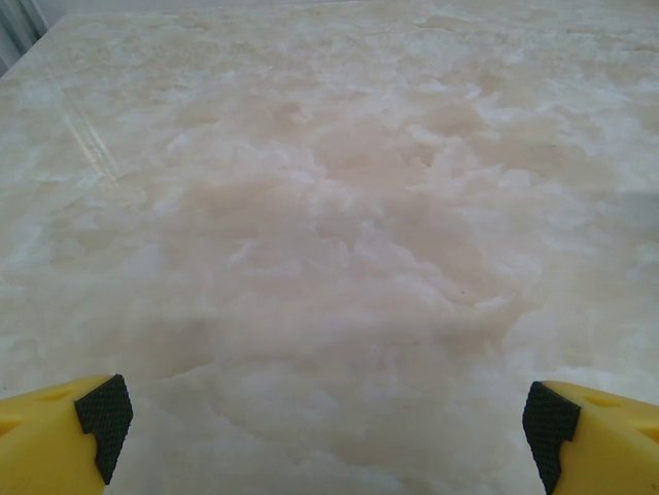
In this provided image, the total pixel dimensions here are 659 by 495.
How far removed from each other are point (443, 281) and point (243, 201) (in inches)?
4.45

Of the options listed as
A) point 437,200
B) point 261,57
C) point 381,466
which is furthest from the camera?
point 261,57

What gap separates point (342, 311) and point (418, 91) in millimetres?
183

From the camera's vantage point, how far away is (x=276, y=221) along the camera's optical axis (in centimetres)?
21.2

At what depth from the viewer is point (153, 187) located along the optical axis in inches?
9.21

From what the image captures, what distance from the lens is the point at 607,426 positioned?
6.8 centimetres

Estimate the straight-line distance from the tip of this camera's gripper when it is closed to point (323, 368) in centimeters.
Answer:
6.9

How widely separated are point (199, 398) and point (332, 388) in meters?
0.052

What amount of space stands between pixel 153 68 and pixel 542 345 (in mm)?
333

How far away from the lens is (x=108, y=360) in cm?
16.8

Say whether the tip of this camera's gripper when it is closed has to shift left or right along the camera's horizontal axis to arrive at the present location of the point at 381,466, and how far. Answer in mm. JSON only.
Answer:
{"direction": "right", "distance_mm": 19}

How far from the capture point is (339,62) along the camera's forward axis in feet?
1.026

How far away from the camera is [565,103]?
26.5 cm

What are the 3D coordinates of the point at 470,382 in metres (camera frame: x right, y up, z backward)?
(0.057, -0.050, -0.155)

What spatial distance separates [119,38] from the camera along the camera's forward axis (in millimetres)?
361

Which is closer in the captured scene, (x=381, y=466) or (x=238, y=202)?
(x=381, y=466)

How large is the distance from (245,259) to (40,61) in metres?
0.299

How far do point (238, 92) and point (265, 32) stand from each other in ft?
0.323

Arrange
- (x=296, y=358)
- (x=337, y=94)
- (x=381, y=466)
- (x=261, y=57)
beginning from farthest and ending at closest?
(x=261, y=57)
(x=337, y=94)
(x=296, y=358)
(x=381, y=466)

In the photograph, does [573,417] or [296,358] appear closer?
[573,417]

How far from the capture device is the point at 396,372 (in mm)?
159

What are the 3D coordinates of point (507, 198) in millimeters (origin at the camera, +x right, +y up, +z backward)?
(98, 28, -214)

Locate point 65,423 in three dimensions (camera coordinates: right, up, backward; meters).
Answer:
(-0.047, -0.031, -0.073)

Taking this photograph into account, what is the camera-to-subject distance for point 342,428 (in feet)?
0.482

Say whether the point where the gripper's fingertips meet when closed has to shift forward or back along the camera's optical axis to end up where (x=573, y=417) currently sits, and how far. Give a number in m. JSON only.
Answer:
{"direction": "back", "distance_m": 0.017}

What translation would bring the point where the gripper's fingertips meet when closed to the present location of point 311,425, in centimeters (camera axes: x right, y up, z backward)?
(-0.5, -3.0, -5.4)
